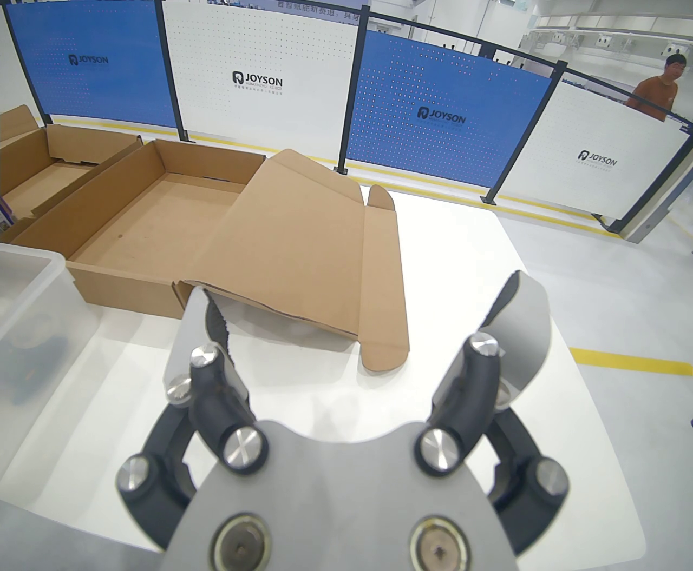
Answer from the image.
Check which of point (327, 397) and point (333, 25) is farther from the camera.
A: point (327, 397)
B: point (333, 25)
B
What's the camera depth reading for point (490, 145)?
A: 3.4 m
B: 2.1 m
B
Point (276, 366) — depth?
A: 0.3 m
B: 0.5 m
A
